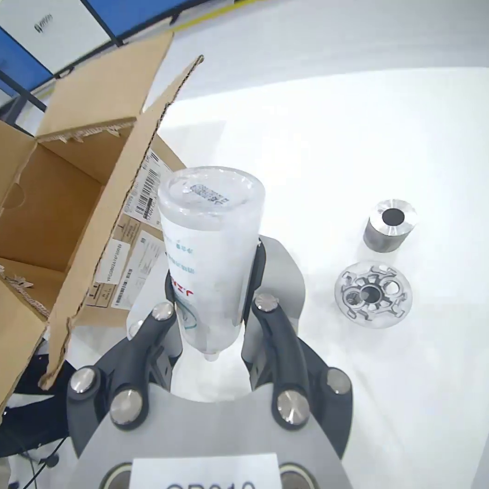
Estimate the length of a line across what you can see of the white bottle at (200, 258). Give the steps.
True size ≈ 8.6 cm
Edge pixels: (188, 342), (215, 167)
Size in pixels = √((215 - 188)² + (342 - 167)²) = 177 px
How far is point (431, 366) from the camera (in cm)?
19.0
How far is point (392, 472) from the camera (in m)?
0.178
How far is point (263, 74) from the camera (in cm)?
131.0
